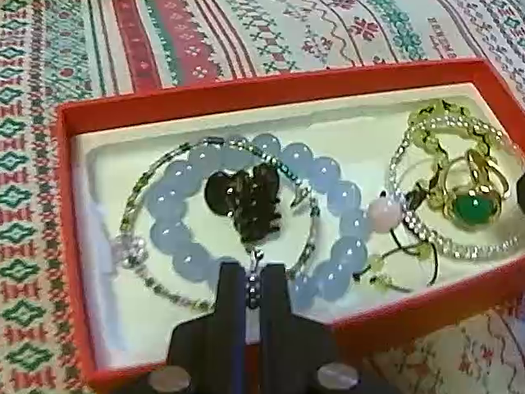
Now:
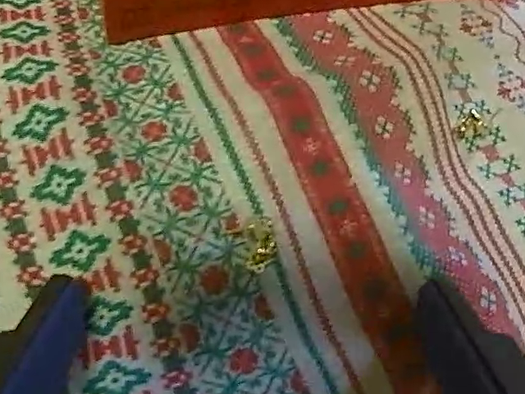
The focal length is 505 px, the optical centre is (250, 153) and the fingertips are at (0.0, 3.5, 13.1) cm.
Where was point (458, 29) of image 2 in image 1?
[456, 370]
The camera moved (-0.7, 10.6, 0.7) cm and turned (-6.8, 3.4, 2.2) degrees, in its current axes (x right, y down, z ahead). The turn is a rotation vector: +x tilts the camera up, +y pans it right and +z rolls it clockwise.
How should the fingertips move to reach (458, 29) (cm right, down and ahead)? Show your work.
In image 1: (456, 370)
Lens distortion: too large to triangulate
Depth: about 17.5 cm
Right of the camera: about 7.9 cm
Down from the camera: about -4.7 cm
Offset = (right, down, depth) - fingertips = (7.9, -4.7, 17.5) - (0.0, 3.5, 13.1) = (7.9, -8.2, 4.4) cm
Between the fingers? no
